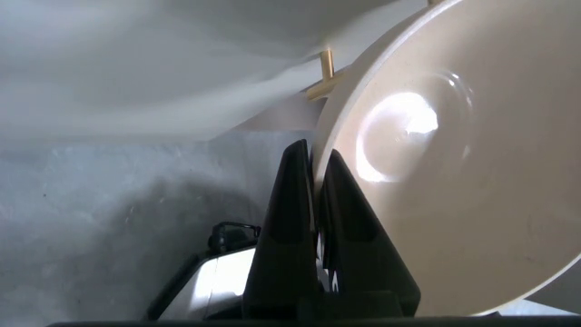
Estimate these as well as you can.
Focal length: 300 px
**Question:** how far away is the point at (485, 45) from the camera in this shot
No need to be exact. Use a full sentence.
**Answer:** The distance between the lens and the point at (485, 45) is 13 centimetres.

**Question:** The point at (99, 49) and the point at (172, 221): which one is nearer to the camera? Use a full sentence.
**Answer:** In the depth comparison of the point at (99, 49) and the point at (172, 221), the closer one is the point at (99, 49).

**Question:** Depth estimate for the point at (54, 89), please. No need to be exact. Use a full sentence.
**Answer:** In this image, the depth of the point at (54, 89) is roughly 18 centimetres.

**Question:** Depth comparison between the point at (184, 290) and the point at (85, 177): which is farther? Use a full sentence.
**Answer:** When the point at (184, 290) and the point at (85, 177) are compared by camera distance, the farther is the point at (85, 177).

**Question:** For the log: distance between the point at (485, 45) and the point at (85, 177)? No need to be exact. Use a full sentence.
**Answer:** The distance of the point at (485, 45) from the point at (85, 177) is about 72 centimetres.

